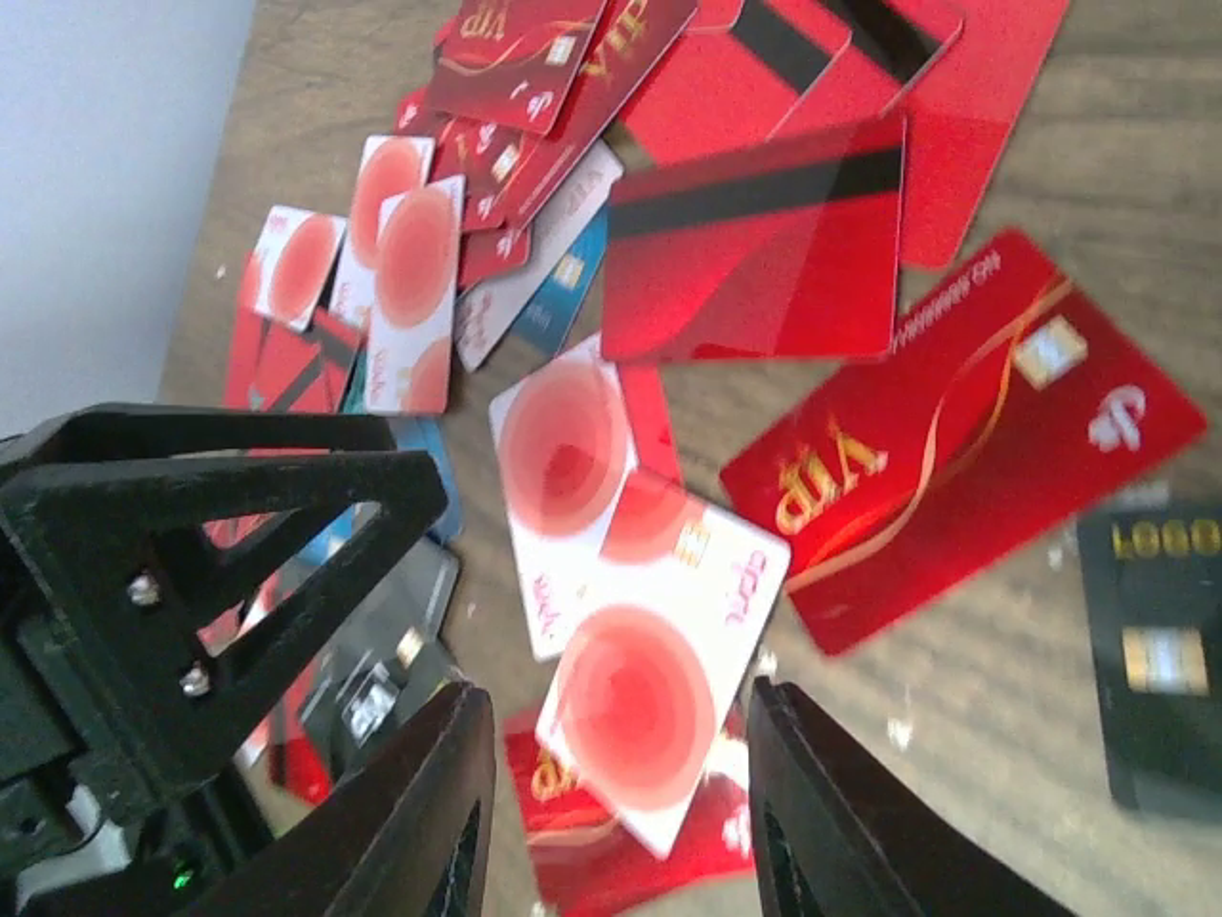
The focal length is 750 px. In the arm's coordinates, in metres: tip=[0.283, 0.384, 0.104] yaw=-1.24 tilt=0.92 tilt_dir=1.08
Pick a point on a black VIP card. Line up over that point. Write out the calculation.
Black VIP card: at (1152, 562)
Going straight down, the gripper lands at: (884, 677)
Offset right in the image: about 0.049 m
Offset up in the image: about 0.023 m
Image right, in the arm's axes = (cos(yaw), sin(yaw)) = (cos(-1.24), sin(-1.24)) = (0.325, -0.946)
Image up, in the arm's axes = (-sin(yaw), cos(yaw)) = (0.946, 0.325)
Move = offset right * image right + offset up * image up = 0.049 * (0.325, -0.946) + 0.023 * (0.946, 0.325) = (0.038, -0.039) m
Goal = tip + move = (0.283, 0.384) + (0.038, -0.039) = (0.321, 0.345) m
Length of the move = sqrt(0.038^2 + (-0.039)^2) = 0.054 m
Lined up before moving (within 0.02 m)? 0.054 >= 0.02, so no
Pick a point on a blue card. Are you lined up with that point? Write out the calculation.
Blue card: at (545, 323)
Going straight down, the gripper lands at: (884, 677)
Offset right in the image: about -0.100 m
Offset up in the image: about 0.102 m
Image right, in the arm's axes = (cos(yaw), sin(yaw)) = (cos(-1.24), sin(-1.24)) = (0.325, -0.946)
Image up, in the arm's axes = (-sin(yaw), cos(yaw)) = (0.946, 0.325)
Move = offset right * image right + offset up * image up = -0.100 * (0.325, -0.946) + 0.102 * (0.946, 0.325) = (0.064, 0.128) m
Goal = tip + move = (0.283, 0.384) + (0.064, 0.128) = (0.347, 0.512) m
Length of the move = sqrt(0.064^2 + 0.128^2) = 0.143 m
Lined up (within 0.02 m)? 0.143 >= 0.02, so no
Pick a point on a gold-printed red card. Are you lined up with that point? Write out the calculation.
Gold-printed red card: at (510, 58)
Going straight down, the gripper lands at: (884, 677)
Offset right in the image: about -0.109 m
Offset up in the image: about 0.197 m
Image right, in the arm's axes = (cos(yaw), sin(yaw)) = (cos(-1.24), sin(-1.24)) = (0.325, -0.946)
Image up, in the arm's axes = (-sin(yaw), cos(yaw)) = (0.946, 0.325)
Move = offset right * image right + offset up * image up = -0.109 * (0.325, -0.946) + 0.197 * (0.946, 0.325) = (0.151, 0.167) m
Goal = tip + move = (0.283, 0.384) + (0.151, 0.167) = (0.434, 0.551) m
Length of the move = sqrt(0.151^2 + 0.167^2) = 0.225 m
Lined up (within 0.02 m)? 0.225 >= 0.02, so no
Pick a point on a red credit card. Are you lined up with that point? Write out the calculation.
Red credit card: at (757, 253)
Going straight down, the gripper lands at: (884, 677)
Offset right in the image: about -0.023 m
Offset up in the image: about 0.102 m
Image right, in the arm's axes = (cos(yaw), sin(yaw)) = (cos(-1.24), sin(-1.24)) = (0.325, -0.946)
Image up, in the arm's axes = (-sin(yaw), cos(yaw)) = (0.946, 0.325)
Move = offset right * image right + offset up * image up = -0.023 * (0.325, -0.946) + 0.102 * (0.946, 0.325) = (0.089, 0.055) m
Goal = tip + move = (0.283, 0.384) + (0.089, 0.055) = (0.372, 0.439) m
Length of the move = sqrt(0.089^2 + 0.055^2) = 0.105 m
Lined up (within 0.02 m)? 0.105 >= 0.02, so no
